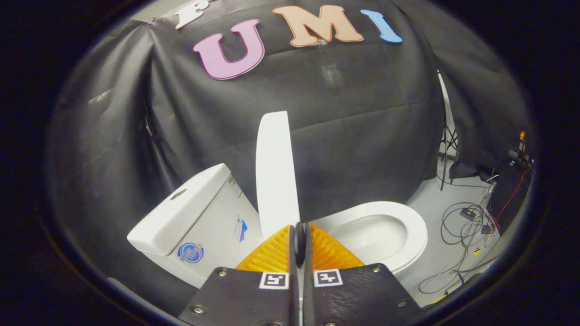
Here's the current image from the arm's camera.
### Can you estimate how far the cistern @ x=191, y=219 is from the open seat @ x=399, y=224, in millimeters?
approximately 516 millimeters

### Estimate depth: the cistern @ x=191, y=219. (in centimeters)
approximately 22.3 centimeters

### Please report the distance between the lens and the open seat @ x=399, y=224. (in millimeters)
approximately 379 millimeters

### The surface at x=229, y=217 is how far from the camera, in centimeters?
approximately 34.5 centimeters

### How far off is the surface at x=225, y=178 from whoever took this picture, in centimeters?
approximately 41.3 centimeters

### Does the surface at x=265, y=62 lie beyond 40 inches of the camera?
no

